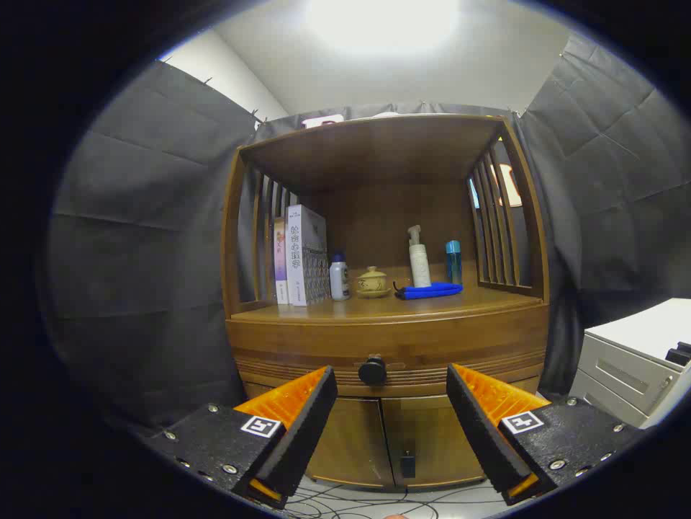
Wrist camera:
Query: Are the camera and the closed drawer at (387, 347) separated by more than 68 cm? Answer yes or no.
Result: No
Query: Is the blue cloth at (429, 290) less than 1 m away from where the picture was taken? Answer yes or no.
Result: Yes
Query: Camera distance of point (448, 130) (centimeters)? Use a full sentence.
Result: Measured from the camera, point (448, 130) is 35.8 cm away.
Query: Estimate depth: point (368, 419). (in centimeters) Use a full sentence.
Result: The estimated depth of point (368, 419) from the camera is 28.9 cm.
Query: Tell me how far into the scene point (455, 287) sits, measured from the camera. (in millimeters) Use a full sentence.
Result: In this image, the depth of point (455, 287) is roughly 463 mm.
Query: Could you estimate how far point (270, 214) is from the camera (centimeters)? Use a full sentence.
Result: The range from the camera to point (270, 214) is 54.9 cm.
